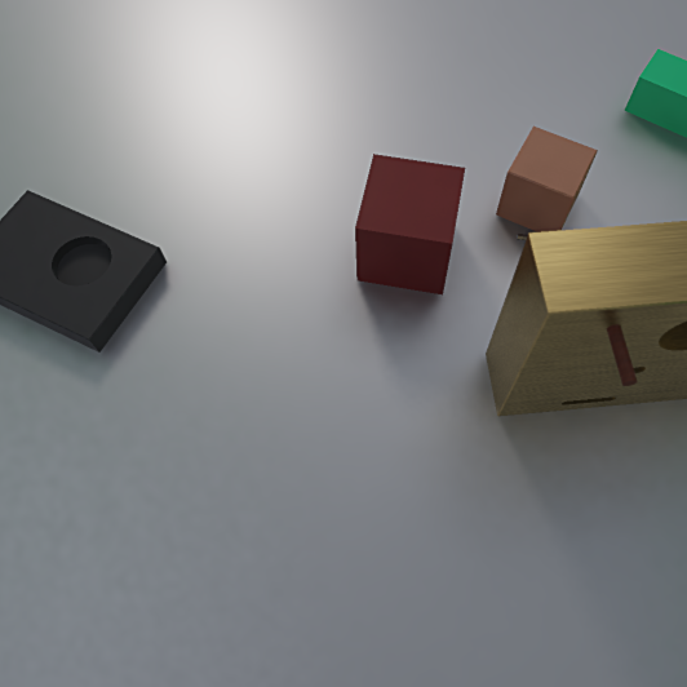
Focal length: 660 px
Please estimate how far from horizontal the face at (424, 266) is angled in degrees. 90 degrees
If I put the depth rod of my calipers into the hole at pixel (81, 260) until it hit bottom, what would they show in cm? 0.6 cm
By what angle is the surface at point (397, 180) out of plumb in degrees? 90 degrees
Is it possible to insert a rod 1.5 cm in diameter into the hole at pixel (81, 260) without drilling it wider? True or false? true
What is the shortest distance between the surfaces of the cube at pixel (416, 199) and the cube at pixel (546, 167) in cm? 2.2 cm
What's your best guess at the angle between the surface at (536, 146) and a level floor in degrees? 0 degrees
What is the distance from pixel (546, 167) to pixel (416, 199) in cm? 6.9 cm
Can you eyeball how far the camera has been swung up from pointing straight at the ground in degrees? 27 degrees
